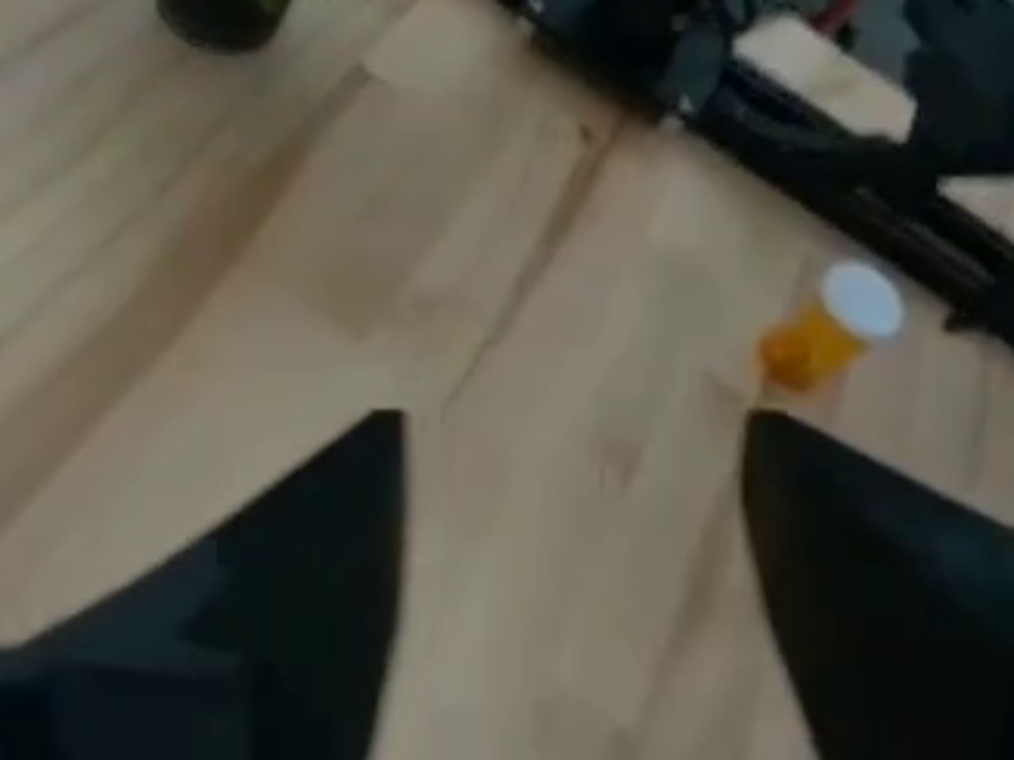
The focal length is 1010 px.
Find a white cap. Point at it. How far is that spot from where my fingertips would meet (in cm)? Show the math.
Where the fingertips would meet: pixel (590, 463), depth ~ 11.0 cm
White cap: pixel (857, 293), depth ~ 50.7 cm
Forward = object depth - fingertip depth = 50.7 - 11.0 = 39.7 cm
Right of the fingertips ~ 17.2 cm
Down from the fingertips ~ -1.6 cm
Total distance = sqrt(forward**2 + right**2 + down**2) = sqrt(39.7**2 + 17.2**2 + (-1.6)**2) = 43.3 cm
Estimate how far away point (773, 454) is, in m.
0.097
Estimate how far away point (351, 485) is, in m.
0.084
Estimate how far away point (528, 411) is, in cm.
47.1
